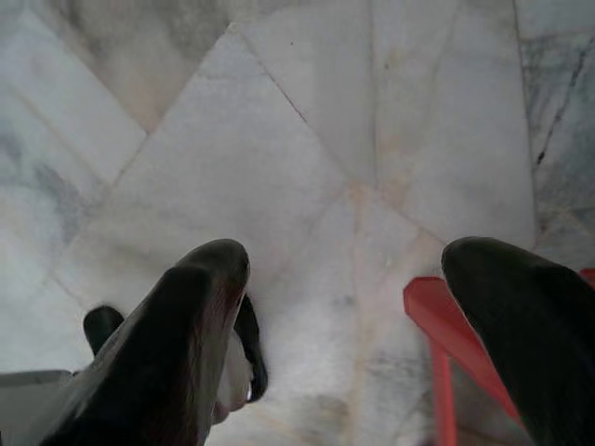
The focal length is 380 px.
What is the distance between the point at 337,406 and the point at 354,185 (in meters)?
0.380

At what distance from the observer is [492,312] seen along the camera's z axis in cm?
8.0

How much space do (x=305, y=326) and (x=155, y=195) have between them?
34.0 cm

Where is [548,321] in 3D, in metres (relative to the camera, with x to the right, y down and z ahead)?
(0.043, 0.018, 0.065)

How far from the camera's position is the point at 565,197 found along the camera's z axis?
63.1 centimetres

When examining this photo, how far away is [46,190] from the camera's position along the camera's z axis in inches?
25.59

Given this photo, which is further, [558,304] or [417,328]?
[417,328]

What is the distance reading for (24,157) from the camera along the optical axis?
2.136ft

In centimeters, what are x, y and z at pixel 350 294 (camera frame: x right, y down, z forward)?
(9.1, 12.7, 64.5)

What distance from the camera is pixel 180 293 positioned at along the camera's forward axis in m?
0.070

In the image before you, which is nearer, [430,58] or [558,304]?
[558,304]

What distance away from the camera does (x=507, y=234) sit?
63.4 cm

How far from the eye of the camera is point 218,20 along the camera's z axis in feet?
2.090

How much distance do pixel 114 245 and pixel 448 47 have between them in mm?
659

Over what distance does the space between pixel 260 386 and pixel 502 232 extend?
1.596ft

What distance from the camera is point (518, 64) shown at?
2.070 feet

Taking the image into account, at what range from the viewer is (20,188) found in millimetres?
652

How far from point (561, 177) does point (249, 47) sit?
22.35 inches

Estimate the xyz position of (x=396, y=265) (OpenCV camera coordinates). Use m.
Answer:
(0.168, 0.078, 0.640)

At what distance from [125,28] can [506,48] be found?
25.39 inches
